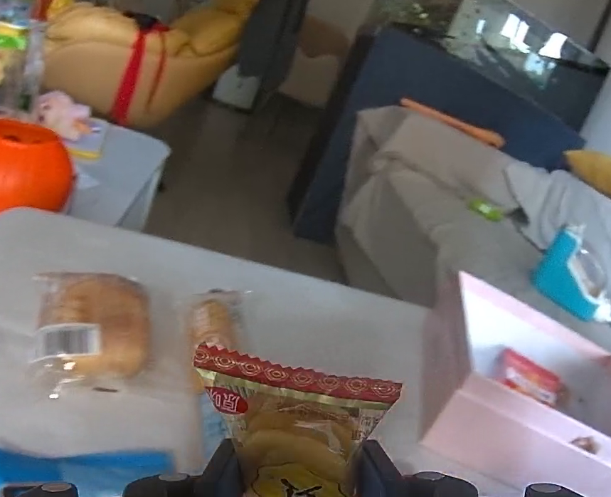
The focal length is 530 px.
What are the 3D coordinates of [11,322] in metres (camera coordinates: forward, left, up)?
(0.281, 0.175, -0.039)

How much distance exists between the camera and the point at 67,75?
1.575m

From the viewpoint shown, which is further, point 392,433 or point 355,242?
point 355,242

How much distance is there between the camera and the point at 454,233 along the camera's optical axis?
1.289 m

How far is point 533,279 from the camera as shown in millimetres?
1134

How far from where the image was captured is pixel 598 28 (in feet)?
6.843

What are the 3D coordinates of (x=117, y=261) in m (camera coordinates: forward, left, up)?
(0.393, 0.144, -0.008)

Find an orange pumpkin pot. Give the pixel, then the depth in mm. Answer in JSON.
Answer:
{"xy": [13, 172], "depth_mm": 515}

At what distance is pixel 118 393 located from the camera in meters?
0.268

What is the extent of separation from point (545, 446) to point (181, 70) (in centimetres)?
171.8

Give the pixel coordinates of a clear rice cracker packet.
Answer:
[299, 425]

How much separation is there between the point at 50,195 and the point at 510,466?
1.729 ft

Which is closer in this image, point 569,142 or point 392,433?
point 392,433

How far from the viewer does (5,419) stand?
0.218m

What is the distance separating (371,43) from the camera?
187.5cm

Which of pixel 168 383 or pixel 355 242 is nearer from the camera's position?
pixel 168 383

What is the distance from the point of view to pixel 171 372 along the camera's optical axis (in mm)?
304

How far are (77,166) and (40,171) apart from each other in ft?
1.122

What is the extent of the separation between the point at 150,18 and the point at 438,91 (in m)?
1.072

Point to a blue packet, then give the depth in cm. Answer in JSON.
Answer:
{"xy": [74, 471], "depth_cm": 19.9}
